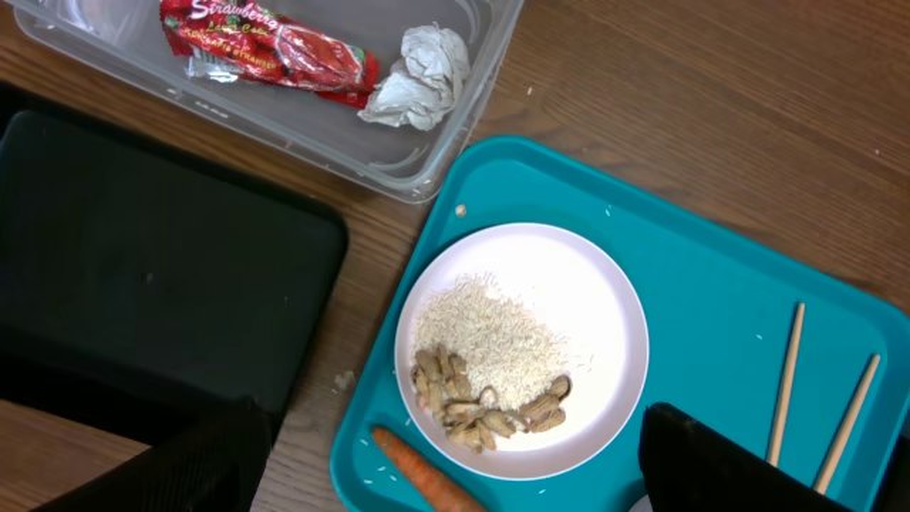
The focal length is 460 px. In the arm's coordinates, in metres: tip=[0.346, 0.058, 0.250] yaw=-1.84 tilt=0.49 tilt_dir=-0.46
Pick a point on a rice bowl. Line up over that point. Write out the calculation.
Rice bowl: at (597, 327)
Spot straight below the gripper: (420, 310)
Gap right in the picture ≈ 0.135 m
Gap up in the picture ≈ -0.012 m
Picture right, in the arm's axes = (cos(yaw), sin(yaw)) = (cos(-1.84), sin(-1.84)) = (-0.266, -0.964)
Picture up, in the arm's axes = (-sin(yaw), cos(yaw)) = (0.964, -0.266)
Move = gap right × picture right + gap up × picture up = 0.135 × (-0.266, -0.964) + (-0.012) × (0.964, -0.266) = (-0.047, -0.127) m
New position = tip + move = (0.346, 0.058) + (-0.047, -0.127) = (0.299, -0.069) m
Length of the move = √((-0.047)² + (-0.127)²) = 0.135 m
Lined up before moving (within 0.02 m)? 0.135 ≥ 0.02, so no
